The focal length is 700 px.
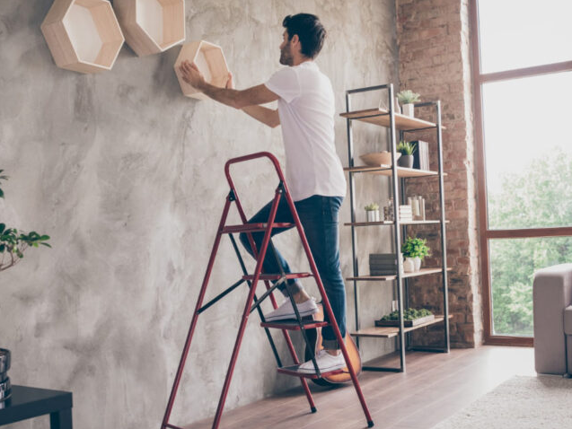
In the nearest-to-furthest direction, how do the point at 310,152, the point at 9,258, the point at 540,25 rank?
the point at 9,258, the point at 310,152, the point at 540,25

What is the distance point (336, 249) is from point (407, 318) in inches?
70.0

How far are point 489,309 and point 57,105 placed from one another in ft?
12.7

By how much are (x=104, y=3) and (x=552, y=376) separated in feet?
9.98

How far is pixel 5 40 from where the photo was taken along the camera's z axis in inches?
101

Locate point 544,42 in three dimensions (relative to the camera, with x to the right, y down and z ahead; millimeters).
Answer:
(1987, -1320, 5383)

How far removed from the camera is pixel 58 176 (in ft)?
8.89

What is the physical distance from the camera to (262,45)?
12.9 ft

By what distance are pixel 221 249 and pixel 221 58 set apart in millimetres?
941

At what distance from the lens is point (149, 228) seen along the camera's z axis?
310 cm

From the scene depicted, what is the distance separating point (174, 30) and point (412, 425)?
2046 millimetres

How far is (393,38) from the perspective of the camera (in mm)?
5655

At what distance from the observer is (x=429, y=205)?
214 inches

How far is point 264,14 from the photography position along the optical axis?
3.97 m

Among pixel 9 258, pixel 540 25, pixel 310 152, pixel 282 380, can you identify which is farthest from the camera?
pixel 540 25

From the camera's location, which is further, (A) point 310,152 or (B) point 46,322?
(A) point 310,152

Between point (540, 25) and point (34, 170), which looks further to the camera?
point (540, 25)

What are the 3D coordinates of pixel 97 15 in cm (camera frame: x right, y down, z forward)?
(-77, -81, 289)

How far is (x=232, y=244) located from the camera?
3.59m

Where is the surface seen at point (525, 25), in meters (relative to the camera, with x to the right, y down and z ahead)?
(1.87, -1.47, 5.46)

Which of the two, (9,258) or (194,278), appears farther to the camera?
(194,278)

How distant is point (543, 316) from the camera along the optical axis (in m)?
3.96

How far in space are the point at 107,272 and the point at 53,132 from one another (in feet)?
1.98
